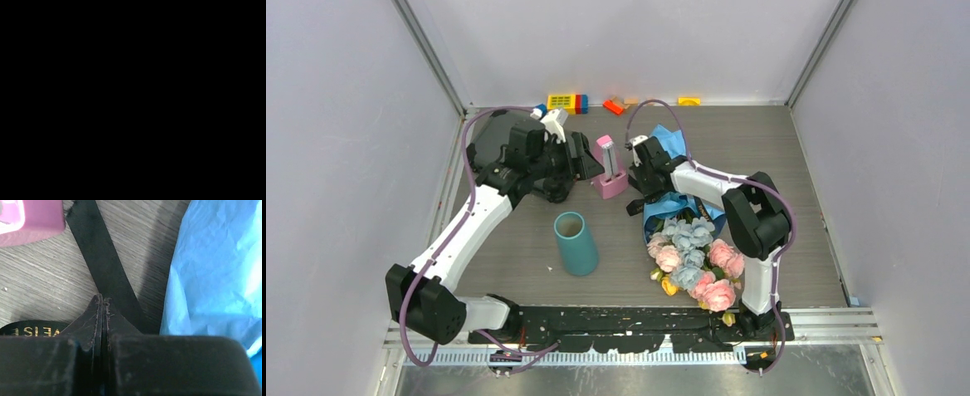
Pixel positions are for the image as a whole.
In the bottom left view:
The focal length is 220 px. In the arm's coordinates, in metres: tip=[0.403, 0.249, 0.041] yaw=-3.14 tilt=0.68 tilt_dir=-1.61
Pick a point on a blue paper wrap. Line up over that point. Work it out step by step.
Blue paper wrap: at (244, 256)
Spot straight below the gripper: (102, 291)
Error right in the image ≈ 0.067 m
Error up in the image ≈ 0.036 m
Image right, in the arm's axes = (cos(yaw), sin(yaw)) = (cos(-3.14), sin(-3.14)) = (-1.000, -0.002)
Image up, in the arm's axes = (-sin(yaw), cos(yaw)) = (0.002, -1.000)
Move = error right × image right + error up × image up = 0.067 × (-1.000, -0.002) + 0.036 × (0.002, -1.000) = (-0.067, -0.036) m
Target = tip + move = (0.403, 0.249) + (-0.067, -0.036) = (0.336, 0.213) m
Length of the move = √((-0.067)² + (-0.036)²) = 0.076 m
Lined up to begin with (within 0.02 m)? 0.076 ≥ 0.02, so no
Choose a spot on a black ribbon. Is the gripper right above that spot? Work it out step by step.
Black ribbon: at (101, 241)
Spot straight below the gripper: (102, 291)
Error right in the image ≈ -0.001 m
Error up in the image ≈ 0.040 m
Image right, in the arm's axes = (cos(yaw), sin(yaw)) = (cos(-3.14), sin(-3.14)) = (-1.000, -0.002)
Image up, in the arm's axes = (-sin(yaw), cos(yaw)) = (0.002, -1.000)
Move = error right × image right + error up × image up = -0.001 × (-1.000, -0.002) + 0.040 × (0.002, -1.000) = (0.001, -0.040) m
Target = tip + move = (0.403, 0.249) + (0.001, -0.040) = (0.404, 0.209) m
Length of the move = √(0.001² + (-0.040)²) = 0.040 m
Lined up (within 0.02 m)? 0.040 ≥ 0.02, so no
